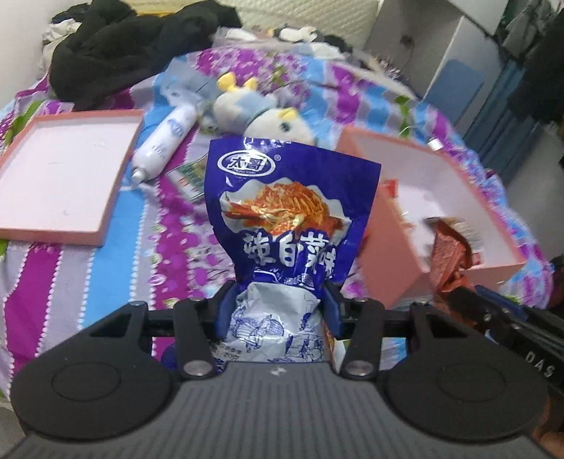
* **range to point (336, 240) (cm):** 17
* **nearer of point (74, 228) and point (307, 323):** point (307, 323)
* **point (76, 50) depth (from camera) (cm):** 52
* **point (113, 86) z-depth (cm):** 53
